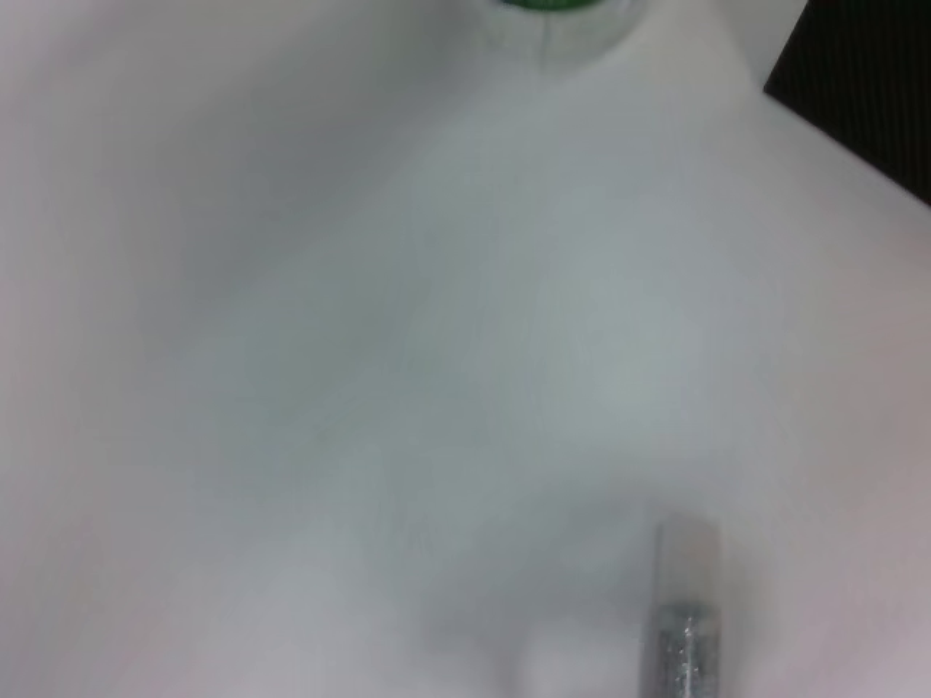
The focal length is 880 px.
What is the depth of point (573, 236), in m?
0.25
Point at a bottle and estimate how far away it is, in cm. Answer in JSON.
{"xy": [557, 32], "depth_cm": 24.6}
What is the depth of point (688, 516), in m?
0.23
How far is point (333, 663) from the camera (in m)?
0.22
